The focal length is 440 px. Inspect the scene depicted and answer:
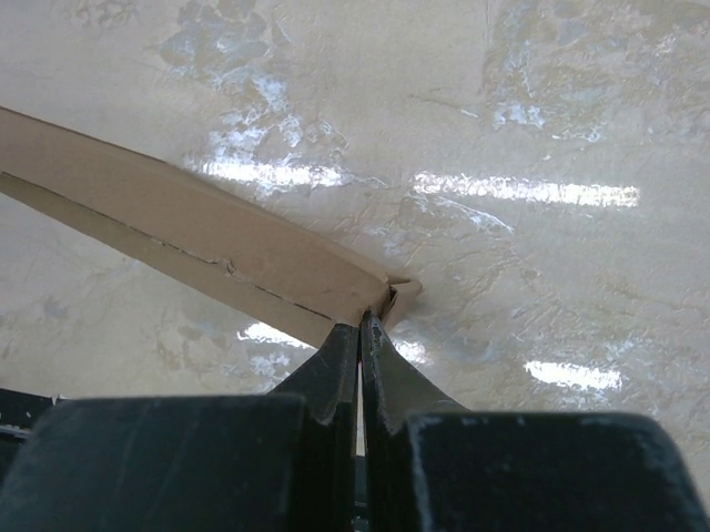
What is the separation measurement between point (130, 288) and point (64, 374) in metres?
0.092

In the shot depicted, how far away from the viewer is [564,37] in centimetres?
25.3

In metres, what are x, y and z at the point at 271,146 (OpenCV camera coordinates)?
(-0.062, -0.085, 0.293)

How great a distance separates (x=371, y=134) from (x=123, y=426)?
0.876 feet

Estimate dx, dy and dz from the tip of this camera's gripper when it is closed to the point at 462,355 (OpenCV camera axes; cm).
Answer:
(6.3, 3.4, 12.5)

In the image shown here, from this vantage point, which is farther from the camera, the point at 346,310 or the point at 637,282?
the point at 637,282

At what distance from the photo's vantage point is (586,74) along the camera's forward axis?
251 millimetres

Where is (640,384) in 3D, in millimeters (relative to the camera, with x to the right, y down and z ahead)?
(162, 65, 253)

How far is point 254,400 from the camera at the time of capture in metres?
0.034

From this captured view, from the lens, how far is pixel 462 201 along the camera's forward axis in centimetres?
26.9

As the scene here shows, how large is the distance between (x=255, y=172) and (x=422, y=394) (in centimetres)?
24.7

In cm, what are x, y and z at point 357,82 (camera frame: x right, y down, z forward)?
(-0.4, -12.2, 27.9)

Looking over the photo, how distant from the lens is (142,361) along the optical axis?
0.322 metres

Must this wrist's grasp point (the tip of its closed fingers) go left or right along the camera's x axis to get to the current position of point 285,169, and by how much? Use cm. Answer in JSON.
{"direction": "left", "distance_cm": 5.1}

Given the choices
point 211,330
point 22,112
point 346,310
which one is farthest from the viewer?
point 22,112

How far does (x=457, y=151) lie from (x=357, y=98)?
0.240 ft

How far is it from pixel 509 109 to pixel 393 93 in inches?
2.84

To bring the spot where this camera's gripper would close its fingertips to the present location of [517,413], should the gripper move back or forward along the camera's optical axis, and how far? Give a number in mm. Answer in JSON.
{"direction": "back", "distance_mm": 116}

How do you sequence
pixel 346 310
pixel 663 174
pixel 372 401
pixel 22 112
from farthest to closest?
pixel 22 112, pixel 663 174, pixel 346 310, pixel 372 401

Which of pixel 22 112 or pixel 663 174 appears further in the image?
pixel 22 112

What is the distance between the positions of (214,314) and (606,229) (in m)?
0.259

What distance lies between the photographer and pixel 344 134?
28.3 centimetres

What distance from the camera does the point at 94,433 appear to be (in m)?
0.032

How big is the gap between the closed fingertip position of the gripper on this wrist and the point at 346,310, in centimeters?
1.5

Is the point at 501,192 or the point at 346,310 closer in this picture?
the point at 346,310

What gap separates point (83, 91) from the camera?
1.056 ft

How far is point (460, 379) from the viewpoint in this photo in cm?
27.5
